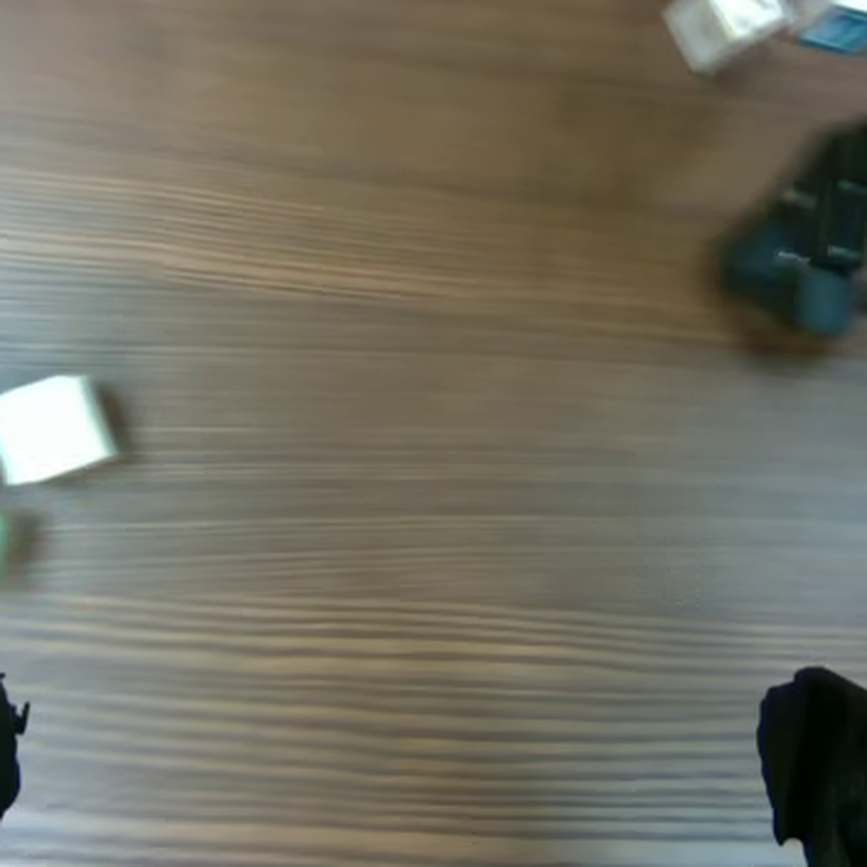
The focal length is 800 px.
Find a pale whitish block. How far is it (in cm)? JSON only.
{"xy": [42, 421], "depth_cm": 26.5}
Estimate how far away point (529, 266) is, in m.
0.331
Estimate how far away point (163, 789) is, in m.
0.297
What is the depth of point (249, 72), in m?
0.312
